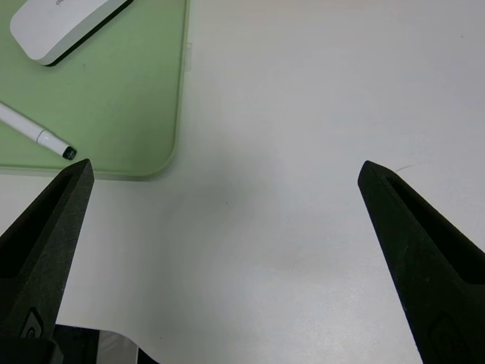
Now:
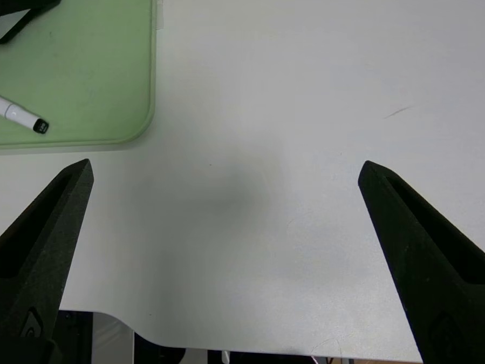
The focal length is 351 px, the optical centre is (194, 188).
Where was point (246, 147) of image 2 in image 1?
[260, 190]
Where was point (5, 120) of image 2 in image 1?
[36, 145]
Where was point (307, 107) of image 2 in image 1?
[319, 158]
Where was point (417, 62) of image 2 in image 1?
[422, 125]
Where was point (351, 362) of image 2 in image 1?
out of view
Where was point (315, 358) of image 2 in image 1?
out of view
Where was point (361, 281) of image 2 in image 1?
[359, 322]
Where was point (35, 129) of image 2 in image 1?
[64, 156]
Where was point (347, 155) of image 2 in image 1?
[353, 205]
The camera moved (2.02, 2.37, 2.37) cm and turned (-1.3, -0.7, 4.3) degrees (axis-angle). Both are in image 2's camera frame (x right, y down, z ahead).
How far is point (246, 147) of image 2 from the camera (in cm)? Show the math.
In image 1: (260, 190)
Lens distortion: small
With the camera's turn undone = (260, 190) rotated by (1.3, 0.7, -4.3) degrees = (264, 177)
Parallax in y = 177 - 147 = 30 px
Pixels from centre = 177 - 188 = -11 px
Depth = (focal length * move down - pixels from centre * move ahead) / parallax = (351 * 2.37 - (-11) * 2.37) / 30 = (831.87 - (-26.07)) / 30 = 857.94 / 30 = 28.6 cm
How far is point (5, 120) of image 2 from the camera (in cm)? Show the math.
In image 1: (36, 145)
Lens distortion: small
With the camera's turn undone = (36, 145) rotated by (1.3, 0.7, -4.3) degrees = (38, 149)
Parallax in x = 38 - 5 = 33 px
Pixels from centre = 38 - 194 = -156 px
Depth = (focal length * move right - pixels from centre * move ahead) / parallax = (351 * 2.02 - (-156) * 2.37) / 33 = (709.02 - (-369.72)) / 33 = 1078.74 / 33 = 32.7 cm
